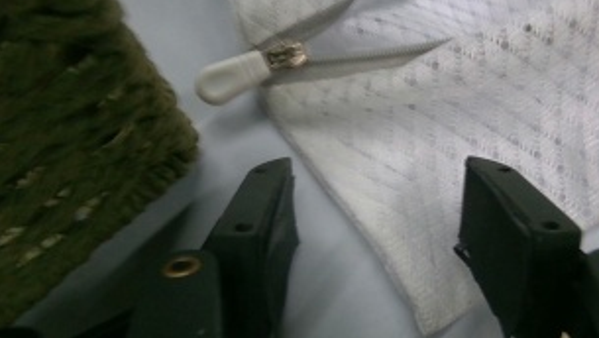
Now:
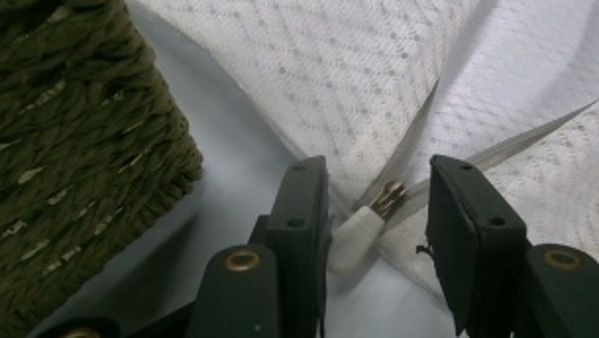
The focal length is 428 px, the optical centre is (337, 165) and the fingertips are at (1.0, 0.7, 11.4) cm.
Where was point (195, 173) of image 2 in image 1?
[189, 154]
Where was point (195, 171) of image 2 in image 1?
[189, 152]
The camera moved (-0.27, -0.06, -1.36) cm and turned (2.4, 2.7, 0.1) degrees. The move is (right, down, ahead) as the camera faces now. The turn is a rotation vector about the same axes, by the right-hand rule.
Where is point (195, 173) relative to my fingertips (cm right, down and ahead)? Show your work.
Match in image 1: (189, 154)
Lens distortion: small
Corrected for the turn = (189, 154) rotated by (-2.4, -2.7, -0.1) degrees = (166, 172)
Disparity in x = 166 - 195 = -29 px
Pixels from centre = 166 - 337 = -171 px
Depth = (focal length * move right - pixels from centre * move ahead) / disparity = (428 * (-0.27) - (-171) * (-1.36)) / (-29) = (-115.56 - 232.56) / (-29) = -348.12 / (-29) = 12.0 cm
Right of the camera = (x - centre x) * depth / focal length = (195 - 337) * 12.0 / 428 = -4.0 cm
Down from the camera = (y - centre y) * depth / focal length = (173 - 165) * 12.0 / 428 = 0.2 cm
From the fingertips = (right, down, depth) - fingertips = (-4.0, 0.2, 12.0) - (1.0, 0.7, 11.4) = (-5.0, -0.5, 0.6) cm
If I closed now, would that point be between the fingertips? maybe
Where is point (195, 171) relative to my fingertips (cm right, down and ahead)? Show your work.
Match in image 1: (189, 152)
Lens distortion: small
Corrected for the turn = (189, 152) rotated by (-2.4, -2.7, -0.1) degrees = (166, 170)
Disparity in x = 166 - 195 = -29 px
Pixels from centre = 166 - 337 = -171 px
Depth = (focal length * move right - pixels from centre * move ahead) / disparity = (428 * (-0.27) - (-171) * (-1.36)) / (-29) = (-115.56 - 232.56) / (-29) = -348.12 / (-29) = 12.0 cm
Right of the camera = (x - centre x) * depth / focal length = (195 - 337) * 12.0 / 428 = -4.0 cm
Down from the camera = (y - centre y) * depth / focal length = (171 - 165) * 12.0 / 428 = 0.2 cm
From the fingertips = (right, down, depth) - fingertips = (-4.0, 0.2, 12.0) - (1.0, 0.7, 11.4) = (-5.0, -0.5, 0.6) cm
If I closed now, would that point be between the fingertips? maybe
